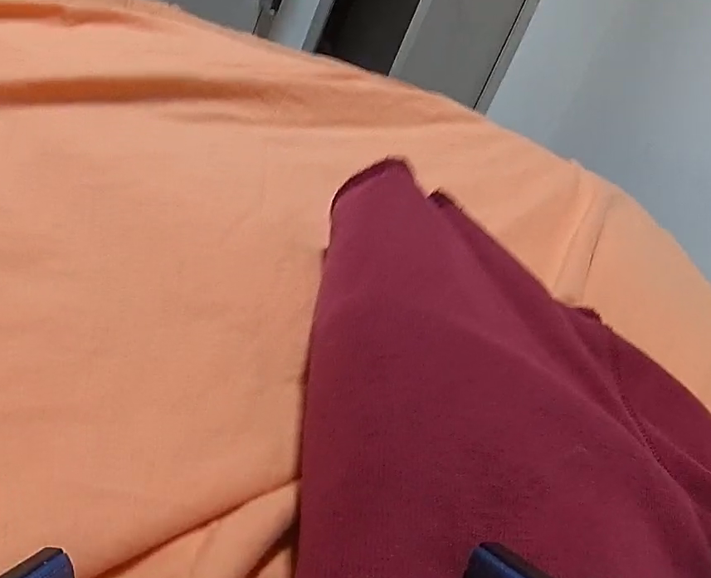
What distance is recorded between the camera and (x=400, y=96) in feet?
2.27

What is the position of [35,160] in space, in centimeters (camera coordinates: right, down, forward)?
(-16.9, -7.6, 30.3)

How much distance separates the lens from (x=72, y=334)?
0.21 metres

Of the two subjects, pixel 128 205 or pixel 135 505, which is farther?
pixel 128 205

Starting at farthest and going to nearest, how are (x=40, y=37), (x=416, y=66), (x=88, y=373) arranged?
1. (x=416, y=66)
2. (x=40, y=37)
3. (x=88, y=373)

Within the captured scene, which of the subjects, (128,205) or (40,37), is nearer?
(128,205)

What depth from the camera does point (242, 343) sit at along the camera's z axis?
24.6 cm

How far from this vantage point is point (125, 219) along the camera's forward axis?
28.5 cm

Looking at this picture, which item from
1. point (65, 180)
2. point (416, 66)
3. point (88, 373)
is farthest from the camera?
point (416, 66)

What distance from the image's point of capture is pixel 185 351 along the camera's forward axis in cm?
22.9

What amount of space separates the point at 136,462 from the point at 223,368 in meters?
0.06

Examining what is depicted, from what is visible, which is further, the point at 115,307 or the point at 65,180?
the point at 65,180

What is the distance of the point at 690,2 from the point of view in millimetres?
2162

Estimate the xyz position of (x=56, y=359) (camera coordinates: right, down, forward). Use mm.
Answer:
(-104, 22, 200)

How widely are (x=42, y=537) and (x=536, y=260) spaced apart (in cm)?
42.6

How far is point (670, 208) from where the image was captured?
2.15m

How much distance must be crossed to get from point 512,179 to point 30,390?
556 millimetres

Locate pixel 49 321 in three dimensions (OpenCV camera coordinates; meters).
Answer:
(-0.113, 0.009, 0.212)

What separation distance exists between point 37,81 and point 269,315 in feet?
0.84

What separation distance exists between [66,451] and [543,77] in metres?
3.13

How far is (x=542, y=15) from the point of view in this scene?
2751mm

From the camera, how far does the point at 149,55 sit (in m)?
0.53

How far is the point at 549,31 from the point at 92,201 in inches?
118.07
